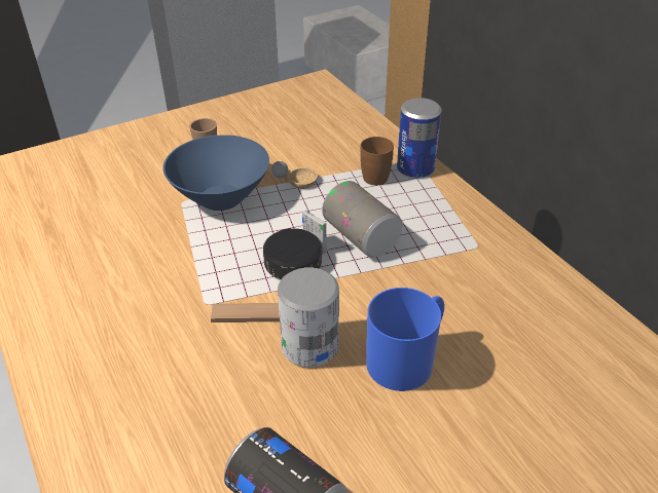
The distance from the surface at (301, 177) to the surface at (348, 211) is 197 mm.
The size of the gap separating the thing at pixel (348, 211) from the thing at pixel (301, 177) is 93 mm.
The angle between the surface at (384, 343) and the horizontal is 89°.
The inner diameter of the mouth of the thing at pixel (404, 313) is 83 mm.
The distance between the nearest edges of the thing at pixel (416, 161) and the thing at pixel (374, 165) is 16 mm.
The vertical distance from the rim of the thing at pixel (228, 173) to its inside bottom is 67 mm.
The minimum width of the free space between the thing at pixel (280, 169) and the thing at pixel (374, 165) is 124 mm.
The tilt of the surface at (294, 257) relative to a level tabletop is 1°.
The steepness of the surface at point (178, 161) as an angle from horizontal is 59°.
